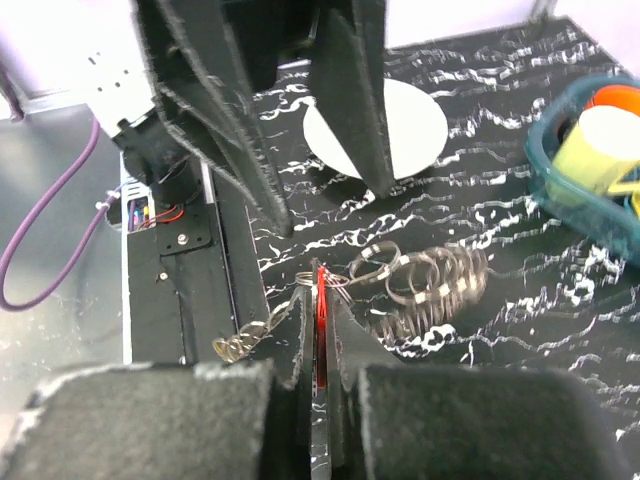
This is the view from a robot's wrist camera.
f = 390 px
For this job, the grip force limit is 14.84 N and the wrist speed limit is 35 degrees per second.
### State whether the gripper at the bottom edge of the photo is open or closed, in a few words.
Closed or nearly closed

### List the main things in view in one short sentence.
In view are a round white plate, a teal basket holding yellow and orange items, a coiled beige strand, a purple cable and parts of robot grippers.

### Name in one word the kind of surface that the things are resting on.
Tabletop

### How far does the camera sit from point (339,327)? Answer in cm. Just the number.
10.3

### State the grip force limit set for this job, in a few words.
14.84 N

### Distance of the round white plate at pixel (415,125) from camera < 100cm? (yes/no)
yes

